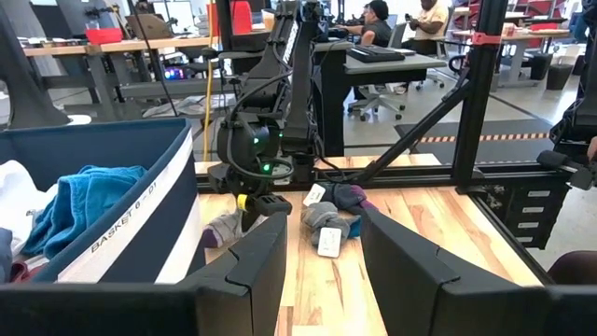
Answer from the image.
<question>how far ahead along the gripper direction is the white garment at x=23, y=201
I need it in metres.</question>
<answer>0.197 metres</answer>
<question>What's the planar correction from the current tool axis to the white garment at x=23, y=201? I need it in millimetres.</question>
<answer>313 millimetres left, 87 millimetres down</answer>
